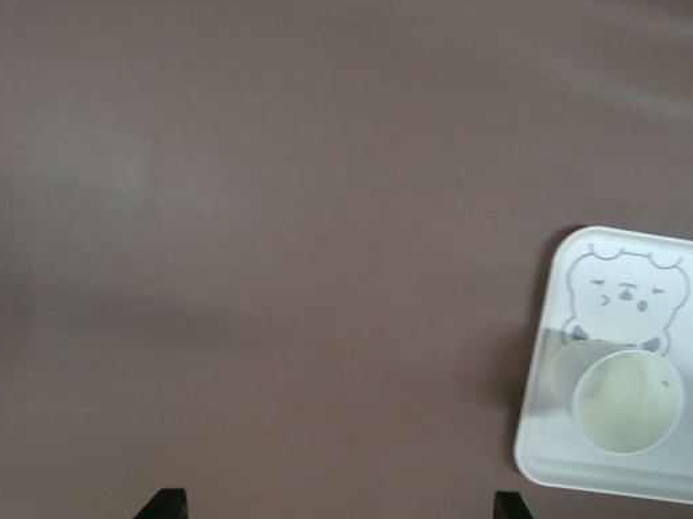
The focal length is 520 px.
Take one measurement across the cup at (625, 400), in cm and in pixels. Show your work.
Real size ~ 8.9 cm
Edge pixels: (554, 385), (679, 413)
Apparent size = sqrt((679 - 554)**2 + (413 - 385)**2) = 128 px
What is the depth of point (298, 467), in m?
0.450
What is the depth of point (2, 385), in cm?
43.4
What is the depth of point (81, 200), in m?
0.410
